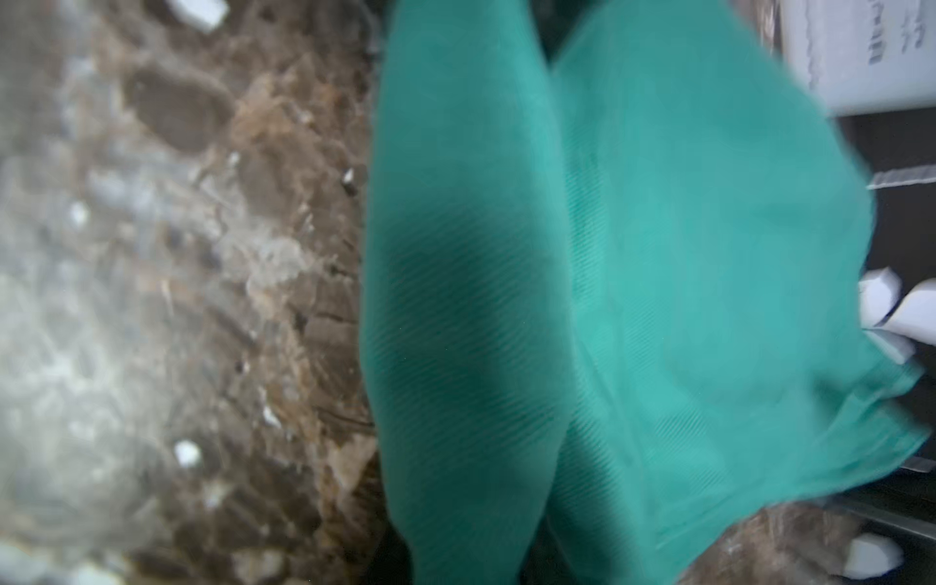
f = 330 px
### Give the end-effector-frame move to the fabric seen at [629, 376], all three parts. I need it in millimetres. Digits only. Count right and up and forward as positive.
(+56, +15, +28)

